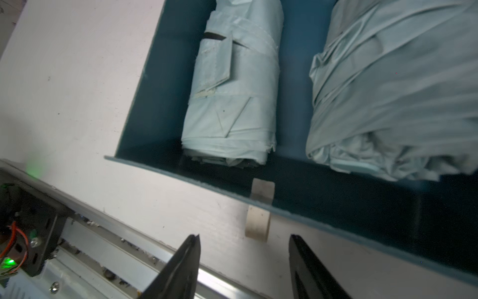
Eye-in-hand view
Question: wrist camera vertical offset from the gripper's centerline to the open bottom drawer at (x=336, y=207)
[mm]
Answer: 4 mm up

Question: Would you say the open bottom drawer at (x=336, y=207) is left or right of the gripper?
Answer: Right

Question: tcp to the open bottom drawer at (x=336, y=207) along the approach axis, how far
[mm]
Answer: 23 mm

